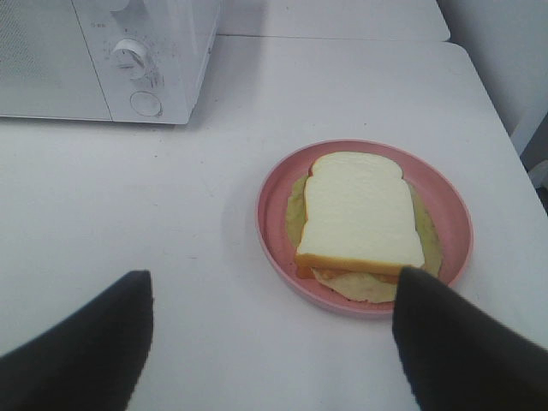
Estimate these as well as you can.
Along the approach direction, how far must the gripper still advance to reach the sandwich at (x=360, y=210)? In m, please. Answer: 0.257
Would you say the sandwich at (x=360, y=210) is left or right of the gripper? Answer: right
